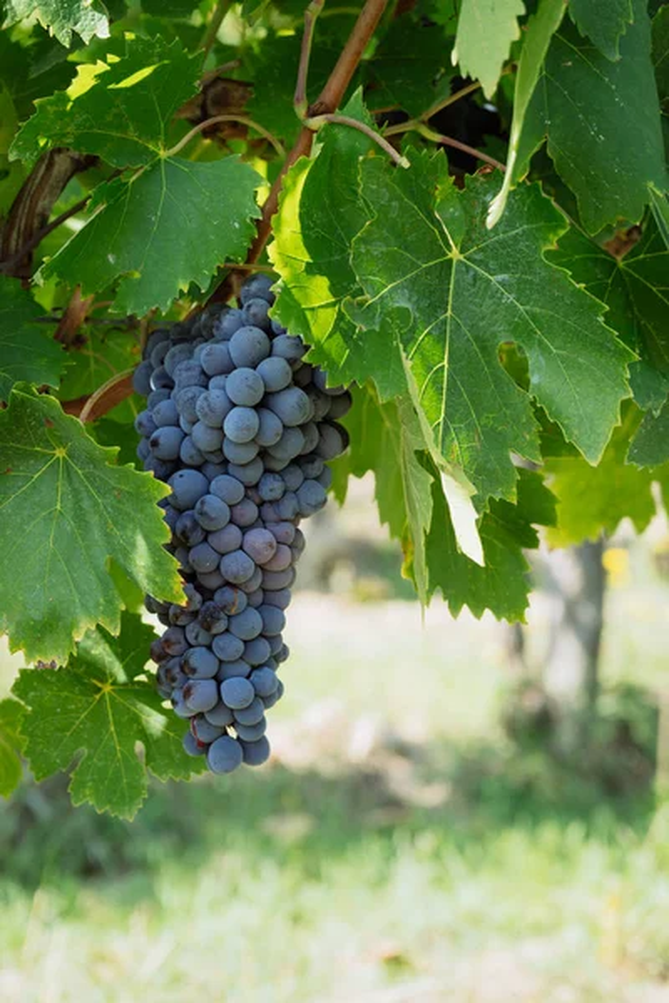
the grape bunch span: 213 mm.
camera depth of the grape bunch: 781 mm.
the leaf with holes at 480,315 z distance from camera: 737 mm.
